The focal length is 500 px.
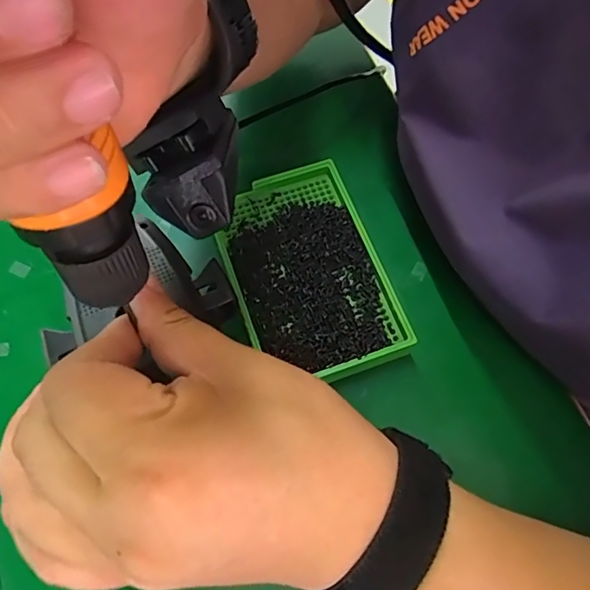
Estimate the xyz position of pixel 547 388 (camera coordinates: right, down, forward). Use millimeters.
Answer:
(175, 65, 345)

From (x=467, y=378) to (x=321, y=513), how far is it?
23.4cm

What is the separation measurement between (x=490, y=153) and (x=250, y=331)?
0.164 metres

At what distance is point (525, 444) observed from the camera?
12.91 inches

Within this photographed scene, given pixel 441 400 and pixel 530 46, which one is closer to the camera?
pixel 530 46

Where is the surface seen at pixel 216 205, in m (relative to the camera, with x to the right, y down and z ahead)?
(-0.030, -0.034, 0.189)

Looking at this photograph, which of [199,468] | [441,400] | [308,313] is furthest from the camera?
[441,400]

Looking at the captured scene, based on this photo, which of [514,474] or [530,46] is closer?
[530,46]

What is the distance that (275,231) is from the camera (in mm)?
323

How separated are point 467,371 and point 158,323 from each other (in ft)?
0.828

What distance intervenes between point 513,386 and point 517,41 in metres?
0.223

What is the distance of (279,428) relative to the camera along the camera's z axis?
0.511ft

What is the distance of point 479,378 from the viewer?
35.9 centimetres

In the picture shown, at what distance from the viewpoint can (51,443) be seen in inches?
5.93

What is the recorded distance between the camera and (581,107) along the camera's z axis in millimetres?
225

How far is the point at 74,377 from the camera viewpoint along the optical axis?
151 millimetres

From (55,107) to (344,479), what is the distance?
131 mm

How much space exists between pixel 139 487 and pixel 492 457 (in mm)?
262

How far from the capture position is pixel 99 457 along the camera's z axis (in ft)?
0.458

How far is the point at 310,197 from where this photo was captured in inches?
13.26

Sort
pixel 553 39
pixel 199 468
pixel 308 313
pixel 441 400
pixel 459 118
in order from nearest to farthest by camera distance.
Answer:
pixel 199 468
pixel 553 39
pixel 459 118
pixel 308 313
pixel 441 400

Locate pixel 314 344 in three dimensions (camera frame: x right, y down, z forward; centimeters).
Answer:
(1.2, 2.9, 29.2)
